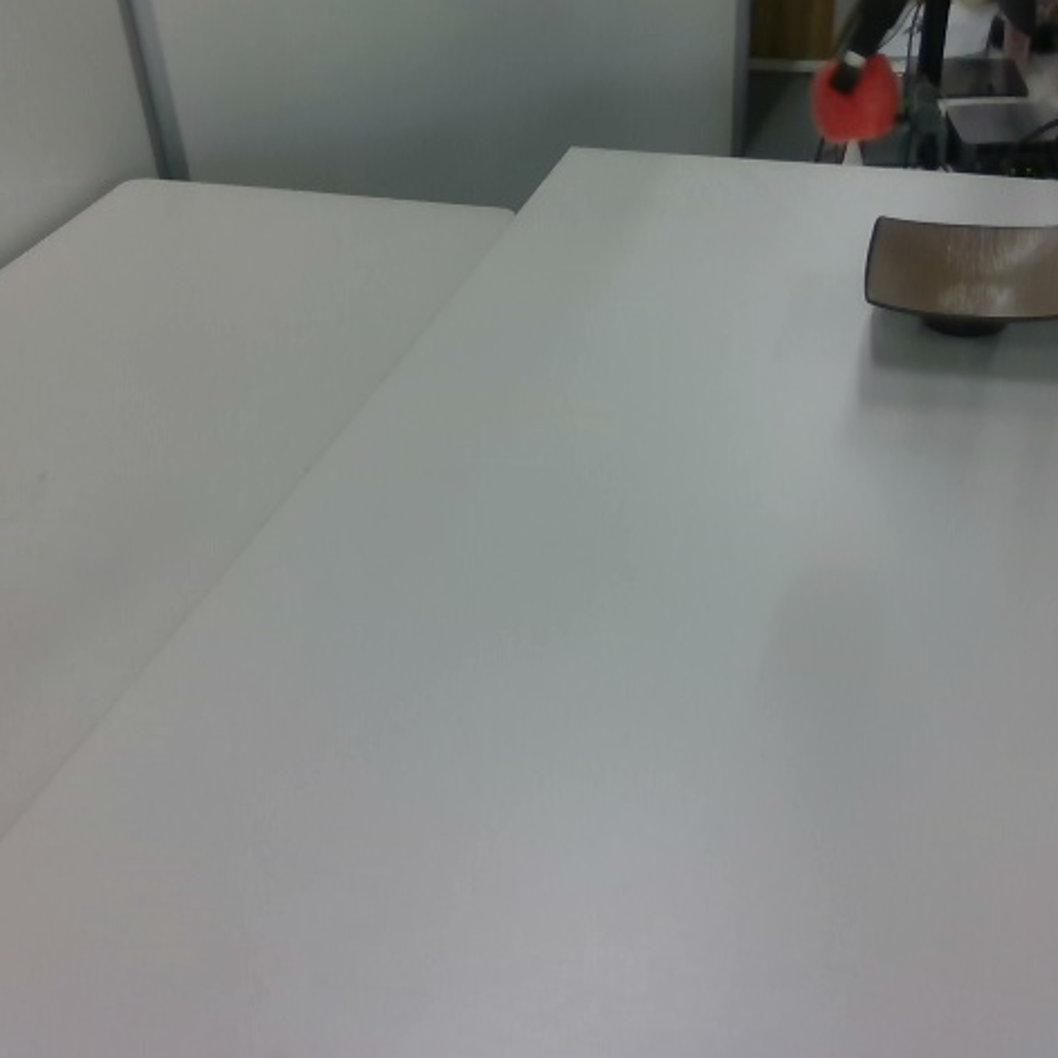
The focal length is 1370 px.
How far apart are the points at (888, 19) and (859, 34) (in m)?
0.027
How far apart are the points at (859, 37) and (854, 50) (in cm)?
2.4
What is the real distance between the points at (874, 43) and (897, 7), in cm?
3.8
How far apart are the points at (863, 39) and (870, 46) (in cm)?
0.8
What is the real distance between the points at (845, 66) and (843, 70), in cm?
0.4
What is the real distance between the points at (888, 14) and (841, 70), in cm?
6.9
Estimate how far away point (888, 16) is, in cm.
114.5
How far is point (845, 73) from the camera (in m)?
1.204
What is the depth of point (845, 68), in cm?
120.1
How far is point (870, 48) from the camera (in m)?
1.169
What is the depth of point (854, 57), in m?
1.194
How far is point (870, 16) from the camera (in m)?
1.151
